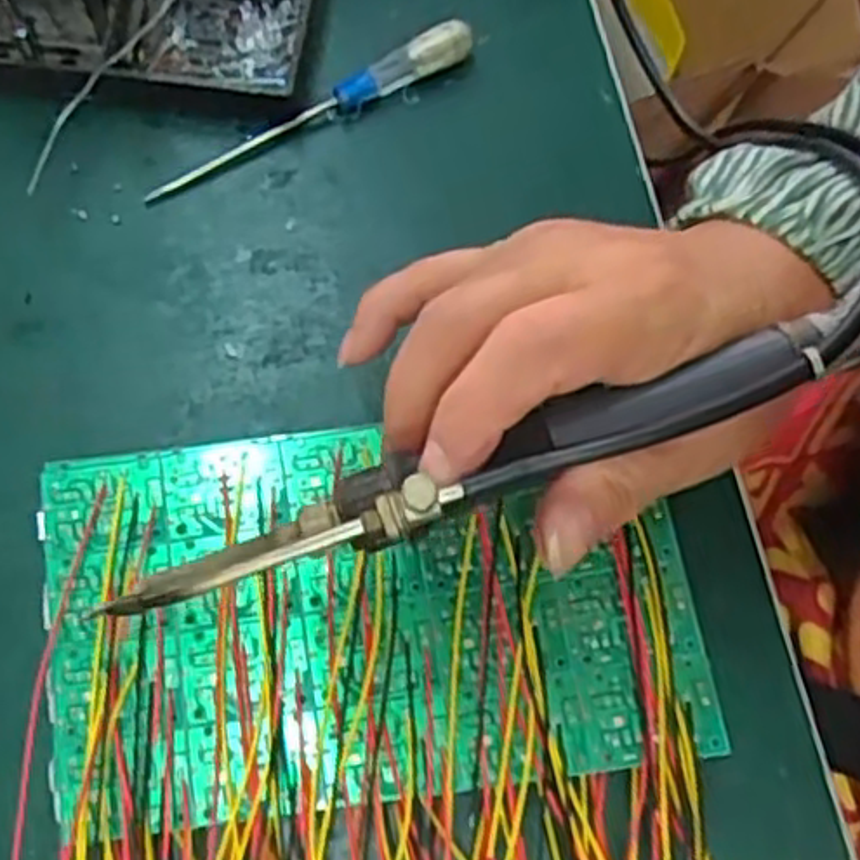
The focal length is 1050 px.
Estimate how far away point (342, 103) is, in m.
0.363
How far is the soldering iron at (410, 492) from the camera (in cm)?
23.9
